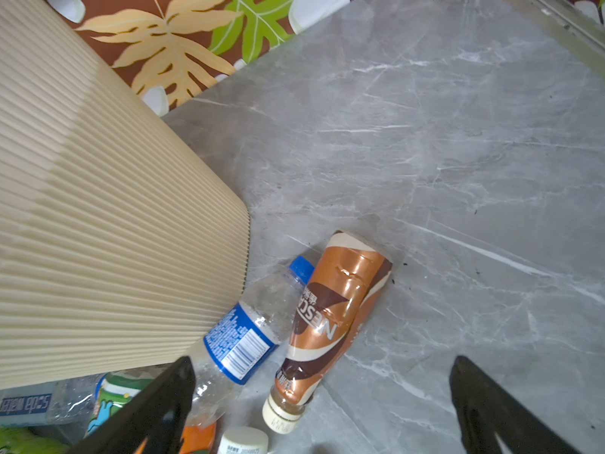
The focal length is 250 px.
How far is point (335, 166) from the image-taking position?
0.32 metres

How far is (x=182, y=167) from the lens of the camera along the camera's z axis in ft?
0.78

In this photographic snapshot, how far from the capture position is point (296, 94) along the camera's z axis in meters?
0.40

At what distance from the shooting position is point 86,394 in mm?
288

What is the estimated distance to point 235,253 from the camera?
29.7cm

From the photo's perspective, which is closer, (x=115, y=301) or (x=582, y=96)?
(x=115, y=301)

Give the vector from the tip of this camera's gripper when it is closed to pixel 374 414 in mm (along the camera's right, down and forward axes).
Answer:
(55, 98, 117)

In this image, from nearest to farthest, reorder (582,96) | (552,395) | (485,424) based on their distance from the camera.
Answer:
(485,424), (552,395), (582,96)

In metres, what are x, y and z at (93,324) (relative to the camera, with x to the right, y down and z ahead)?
(-0.127, 0.056, 0.166)

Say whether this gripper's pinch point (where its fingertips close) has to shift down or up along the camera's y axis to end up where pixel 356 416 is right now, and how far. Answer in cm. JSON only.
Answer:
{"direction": "down", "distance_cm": 10.2}

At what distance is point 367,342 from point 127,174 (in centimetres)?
23.0

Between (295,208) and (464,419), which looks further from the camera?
(295,208)

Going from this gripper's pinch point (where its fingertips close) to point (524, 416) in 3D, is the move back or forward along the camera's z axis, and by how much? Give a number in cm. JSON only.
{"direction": "back", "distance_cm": 3.6}

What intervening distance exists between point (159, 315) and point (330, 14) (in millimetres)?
501

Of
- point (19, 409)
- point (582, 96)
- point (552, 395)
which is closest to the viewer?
point (552, 395)

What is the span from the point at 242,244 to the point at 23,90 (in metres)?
0.20

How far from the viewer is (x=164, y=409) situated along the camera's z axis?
0.08 metres

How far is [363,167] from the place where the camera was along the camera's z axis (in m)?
0.30

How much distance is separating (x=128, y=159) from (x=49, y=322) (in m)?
0.10

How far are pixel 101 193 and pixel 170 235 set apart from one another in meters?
0.06

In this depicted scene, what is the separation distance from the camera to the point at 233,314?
0.23 meters

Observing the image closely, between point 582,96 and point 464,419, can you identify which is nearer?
point 464,419

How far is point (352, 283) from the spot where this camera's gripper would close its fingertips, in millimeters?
112

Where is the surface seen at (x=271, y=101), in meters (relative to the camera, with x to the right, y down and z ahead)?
(-0.048, -0.190, 0.415)

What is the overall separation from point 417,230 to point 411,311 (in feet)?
0.24

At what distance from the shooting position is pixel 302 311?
21.5 centimetres

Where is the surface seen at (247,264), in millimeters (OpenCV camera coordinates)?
(-66, 43, 318)
